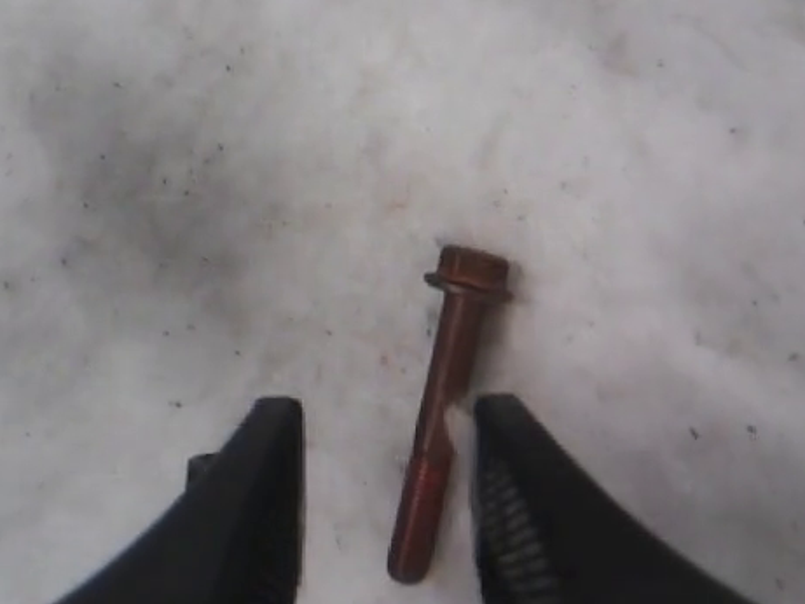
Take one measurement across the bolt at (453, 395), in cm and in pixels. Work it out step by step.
Real size ≈ 7.1 cm
Edge pixels: (432, 559), (473, 249)
Size in pixels = sqrt((473 - 432)^2 + (559 - 249)^2) = 313 px
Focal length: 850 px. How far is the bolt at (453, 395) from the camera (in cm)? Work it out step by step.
Depth = focal length * real size / size in pixels = 850 * 7.1 / 313 = 19.3 cm
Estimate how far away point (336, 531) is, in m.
0.202
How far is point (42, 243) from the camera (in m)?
0.232
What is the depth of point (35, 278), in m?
0.232
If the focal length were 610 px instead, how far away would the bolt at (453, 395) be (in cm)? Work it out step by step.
Depth = focal length * real size / size in pixels = 610 * 7.1 / 313 = 13.8 cm
